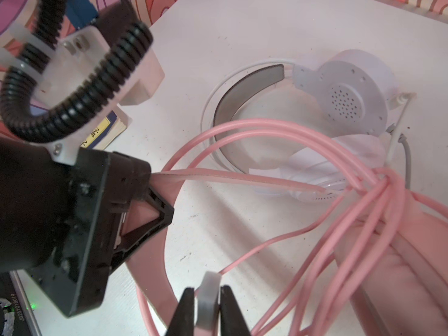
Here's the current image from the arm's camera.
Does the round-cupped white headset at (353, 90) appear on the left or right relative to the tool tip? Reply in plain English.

Right!

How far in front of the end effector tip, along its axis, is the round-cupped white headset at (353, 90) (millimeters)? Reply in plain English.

About 170mm.

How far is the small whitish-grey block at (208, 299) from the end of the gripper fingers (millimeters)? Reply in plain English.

Estimated at 20mm.

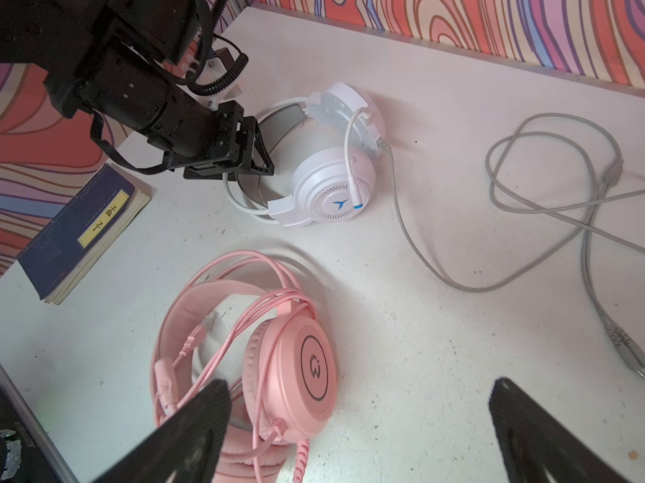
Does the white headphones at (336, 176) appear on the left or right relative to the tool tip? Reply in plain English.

Left!

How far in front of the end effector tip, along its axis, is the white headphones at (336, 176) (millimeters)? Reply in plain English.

About 213mm.

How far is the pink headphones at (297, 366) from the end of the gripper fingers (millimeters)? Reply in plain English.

Estimated at 142mm.

